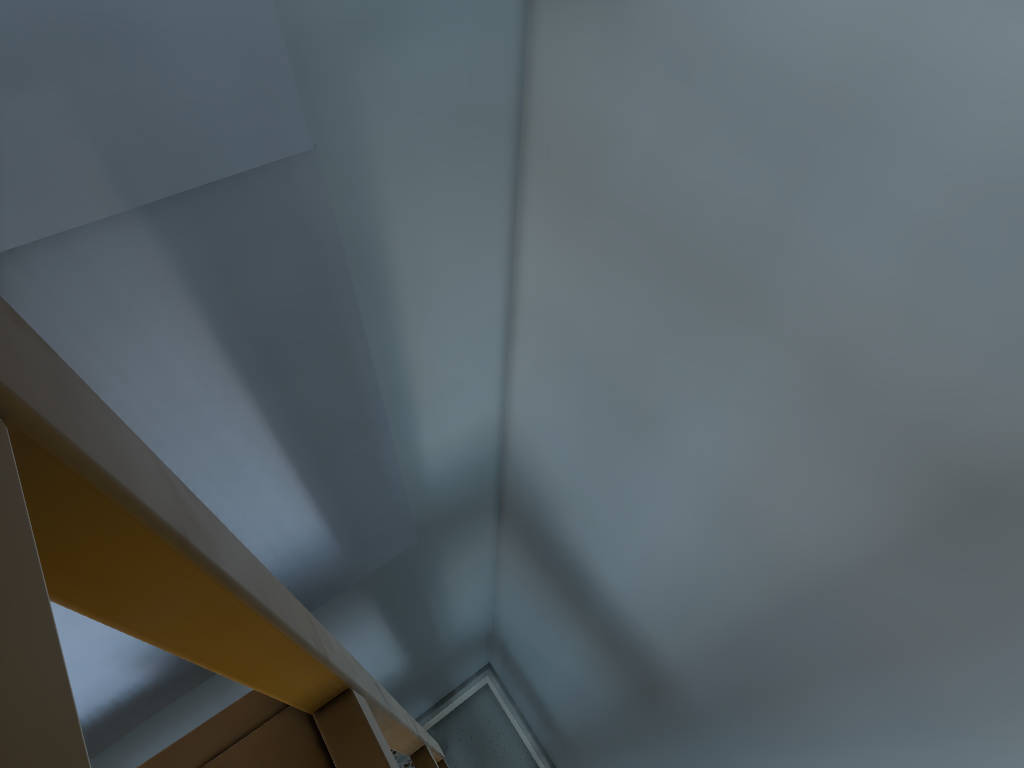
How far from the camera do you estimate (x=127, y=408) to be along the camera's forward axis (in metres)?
0.172

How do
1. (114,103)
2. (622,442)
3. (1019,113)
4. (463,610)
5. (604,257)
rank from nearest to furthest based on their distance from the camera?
1. (1019,113)
2. (114,103)
3. (604,257)
4. (622,442)
5. (463,610)

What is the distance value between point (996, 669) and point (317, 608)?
13.70 inches

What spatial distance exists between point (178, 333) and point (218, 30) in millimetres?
84

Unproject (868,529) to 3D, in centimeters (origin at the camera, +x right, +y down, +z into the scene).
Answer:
(9.3, 3.8, 14.7)

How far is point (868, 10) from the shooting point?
9.5 centimetres

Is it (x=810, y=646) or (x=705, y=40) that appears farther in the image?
(x=810, y=646)

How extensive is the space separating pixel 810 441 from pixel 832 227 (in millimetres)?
59

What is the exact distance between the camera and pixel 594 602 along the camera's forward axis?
1.181ft

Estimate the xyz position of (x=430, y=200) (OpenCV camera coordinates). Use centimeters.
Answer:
(-2.7, -6.2, 18.9)

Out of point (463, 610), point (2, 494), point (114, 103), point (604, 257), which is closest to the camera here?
point (2, 494)

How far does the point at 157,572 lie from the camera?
0.119m

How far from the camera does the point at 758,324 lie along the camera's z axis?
14.5 cm

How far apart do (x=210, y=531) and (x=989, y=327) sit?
7.05 inches

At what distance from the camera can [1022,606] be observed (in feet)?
0.398

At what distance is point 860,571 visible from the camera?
0.156 metres

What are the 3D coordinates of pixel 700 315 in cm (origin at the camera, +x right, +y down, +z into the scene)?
(5.4, -2.0, 16.1)

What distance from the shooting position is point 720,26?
0.117m

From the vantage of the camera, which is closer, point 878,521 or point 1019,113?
point 1019,113

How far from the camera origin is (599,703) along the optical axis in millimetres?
473

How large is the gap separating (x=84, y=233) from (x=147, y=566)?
0.259 feet

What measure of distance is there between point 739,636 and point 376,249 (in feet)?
0.676

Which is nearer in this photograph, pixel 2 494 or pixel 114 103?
pixel 2 494
